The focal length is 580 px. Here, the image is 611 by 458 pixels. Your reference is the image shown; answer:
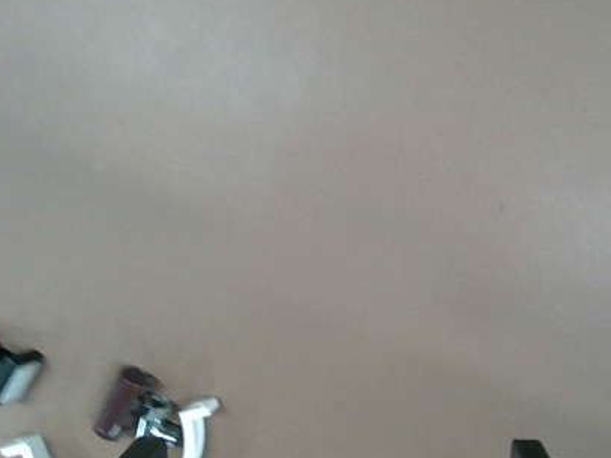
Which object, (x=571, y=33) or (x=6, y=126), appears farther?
(x=6, y=126)

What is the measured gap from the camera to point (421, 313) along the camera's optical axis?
0.50 meters

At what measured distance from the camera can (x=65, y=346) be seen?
55.7 cm

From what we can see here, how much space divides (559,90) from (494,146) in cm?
7.0

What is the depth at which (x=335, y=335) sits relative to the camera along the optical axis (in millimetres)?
515

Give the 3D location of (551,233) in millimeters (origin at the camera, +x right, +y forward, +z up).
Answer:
(210, 476, -4)

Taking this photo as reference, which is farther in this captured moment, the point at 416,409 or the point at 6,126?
the point at 6,126

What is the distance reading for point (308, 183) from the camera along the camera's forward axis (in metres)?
0.51

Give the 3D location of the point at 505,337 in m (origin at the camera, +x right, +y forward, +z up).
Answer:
(0.175, 0.491, -0.095)

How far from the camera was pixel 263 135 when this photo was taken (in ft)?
1.67

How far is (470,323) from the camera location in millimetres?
495

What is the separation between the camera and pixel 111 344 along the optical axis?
54.9 centimetres

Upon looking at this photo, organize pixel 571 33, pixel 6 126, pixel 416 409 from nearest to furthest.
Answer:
1. pixel 571 33
2. pixel 416 409
3. pixel 6 126

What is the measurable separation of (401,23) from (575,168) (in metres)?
0.19

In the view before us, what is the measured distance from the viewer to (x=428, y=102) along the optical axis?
19.04 inches

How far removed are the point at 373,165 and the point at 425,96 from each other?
0.07 metres

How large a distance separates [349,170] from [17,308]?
32.9 cm

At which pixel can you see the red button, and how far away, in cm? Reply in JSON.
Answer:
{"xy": [128, 403], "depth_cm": 52.8}
